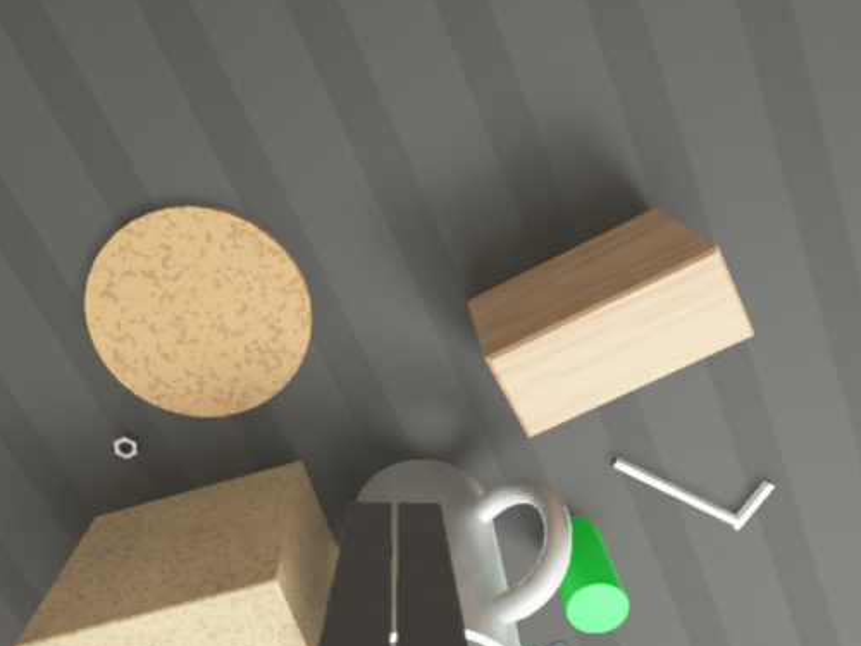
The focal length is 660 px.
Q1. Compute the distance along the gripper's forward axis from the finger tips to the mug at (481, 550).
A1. Roughly 6 in

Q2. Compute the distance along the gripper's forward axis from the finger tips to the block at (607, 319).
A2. Roughly 5 in

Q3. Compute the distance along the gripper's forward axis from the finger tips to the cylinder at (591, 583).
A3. Roughly 6 in

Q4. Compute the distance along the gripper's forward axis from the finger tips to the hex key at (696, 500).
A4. Roughly 7 in

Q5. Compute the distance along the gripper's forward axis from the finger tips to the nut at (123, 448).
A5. Roughly 7 in

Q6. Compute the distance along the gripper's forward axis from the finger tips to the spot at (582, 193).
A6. Roughly 7 in

